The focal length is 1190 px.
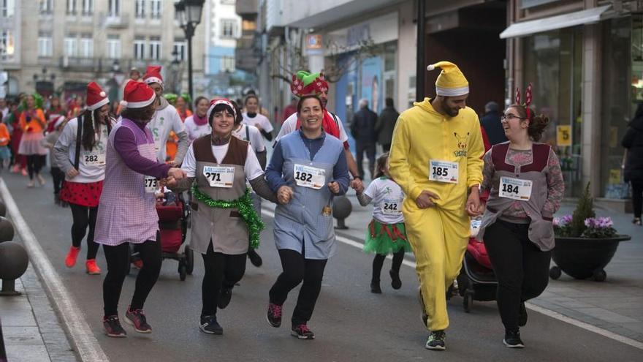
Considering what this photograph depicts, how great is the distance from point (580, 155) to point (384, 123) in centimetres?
549

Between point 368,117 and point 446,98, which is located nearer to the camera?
point 446,98

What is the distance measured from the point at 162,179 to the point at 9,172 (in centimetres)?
2391

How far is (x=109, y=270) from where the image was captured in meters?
8.23

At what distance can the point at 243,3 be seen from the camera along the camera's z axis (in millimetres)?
78312

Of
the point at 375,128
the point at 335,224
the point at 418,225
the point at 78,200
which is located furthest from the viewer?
the point at 375,128

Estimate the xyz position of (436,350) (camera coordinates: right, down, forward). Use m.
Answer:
(0.77, 1.14, 7.99)

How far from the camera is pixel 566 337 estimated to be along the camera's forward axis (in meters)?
8.61

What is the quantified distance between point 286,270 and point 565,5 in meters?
14.2

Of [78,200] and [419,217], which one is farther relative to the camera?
[78,200]

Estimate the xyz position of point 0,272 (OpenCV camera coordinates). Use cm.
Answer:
(-259, 74, 960)

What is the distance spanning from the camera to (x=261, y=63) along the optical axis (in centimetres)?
6731

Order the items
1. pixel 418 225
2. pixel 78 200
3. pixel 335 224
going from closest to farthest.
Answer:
pixel 418 225 → pixel 78 200 → pixel 335 224

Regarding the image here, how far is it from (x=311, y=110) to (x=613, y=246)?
4.47 meters

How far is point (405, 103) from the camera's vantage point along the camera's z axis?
1225 inches

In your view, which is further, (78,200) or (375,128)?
(375,128)

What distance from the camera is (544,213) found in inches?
320

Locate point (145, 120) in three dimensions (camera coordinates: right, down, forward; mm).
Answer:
(-1237, -425, 8352)

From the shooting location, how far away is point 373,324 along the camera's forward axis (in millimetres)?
9055

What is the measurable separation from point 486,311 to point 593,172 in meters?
11.1

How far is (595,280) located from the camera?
11.5 m

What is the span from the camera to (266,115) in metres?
17.4

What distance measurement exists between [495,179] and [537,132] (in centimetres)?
44
